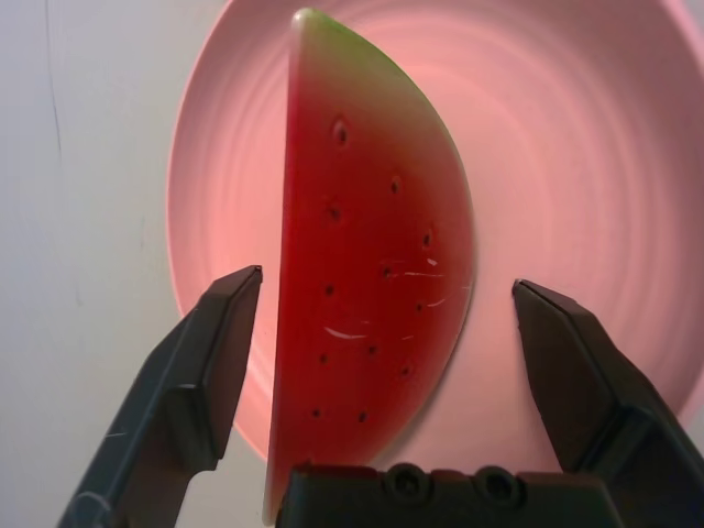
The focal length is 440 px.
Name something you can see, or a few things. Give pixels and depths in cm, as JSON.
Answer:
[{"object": "red watermelon wedge", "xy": [367, 319], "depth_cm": 9.9}, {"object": "pink plate", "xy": [616, 165], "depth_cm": 11.0}]

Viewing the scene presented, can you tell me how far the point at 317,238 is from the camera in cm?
8.6

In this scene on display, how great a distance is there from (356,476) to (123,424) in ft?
0.13

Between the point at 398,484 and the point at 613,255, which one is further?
the point at 613,255

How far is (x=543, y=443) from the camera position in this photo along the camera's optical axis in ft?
0.42

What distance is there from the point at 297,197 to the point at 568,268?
8.2 cm

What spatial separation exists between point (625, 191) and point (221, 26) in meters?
0.15

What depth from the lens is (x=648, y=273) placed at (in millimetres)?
107

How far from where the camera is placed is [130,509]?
0.07 metres

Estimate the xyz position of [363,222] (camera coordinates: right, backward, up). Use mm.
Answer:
(2, -92, 9)

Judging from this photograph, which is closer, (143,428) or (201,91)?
(143,428)

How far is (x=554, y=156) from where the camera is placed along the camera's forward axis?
12.0cm

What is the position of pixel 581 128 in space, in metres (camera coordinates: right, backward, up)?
(0.061, -0.115, 0.037)

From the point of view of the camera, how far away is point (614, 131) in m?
0.11

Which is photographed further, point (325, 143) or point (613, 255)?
point (613, 255)

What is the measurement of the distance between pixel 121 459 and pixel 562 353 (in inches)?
3.48

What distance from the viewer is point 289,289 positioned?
85mm

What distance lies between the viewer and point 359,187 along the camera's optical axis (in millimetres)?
89
